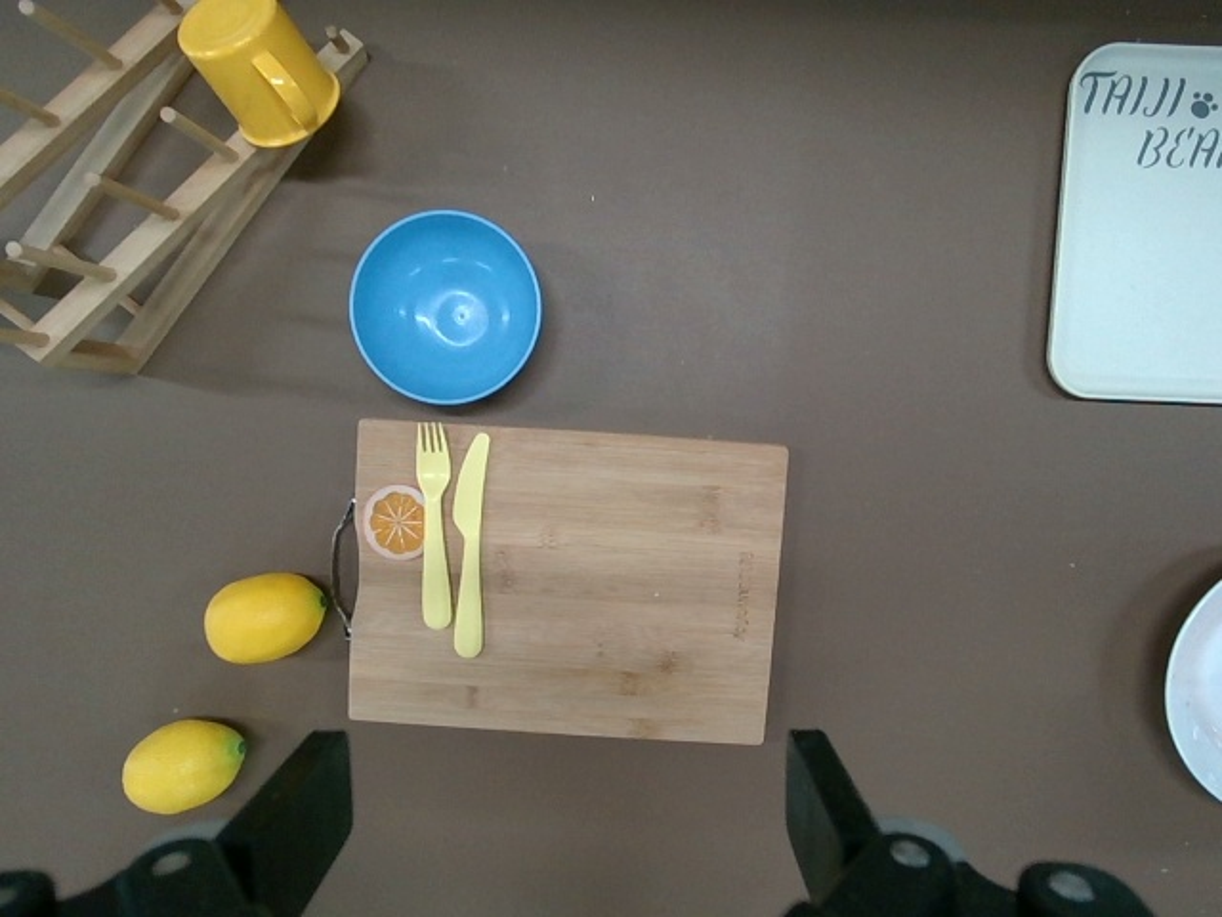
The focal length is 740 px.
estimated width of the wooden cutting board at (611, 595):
323 mm
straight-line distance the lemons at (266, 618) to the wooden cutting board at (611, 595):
253 mm
